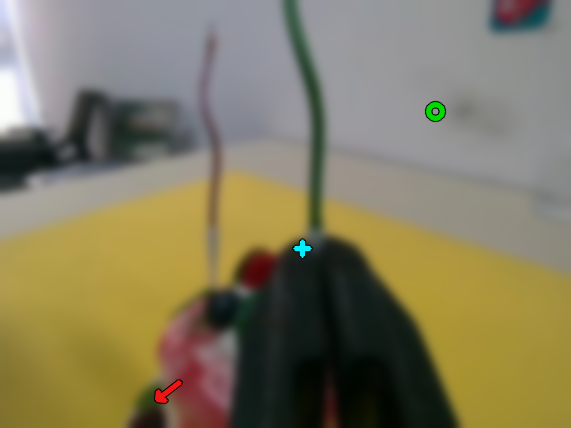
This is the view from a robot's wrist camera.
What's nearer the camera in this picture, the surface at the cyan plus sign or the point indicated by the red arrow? the surface at the cyan plus sign
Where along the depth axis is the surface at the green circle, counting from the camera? 597 mm
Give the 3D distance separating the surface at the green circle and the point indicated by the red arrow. 602 mm
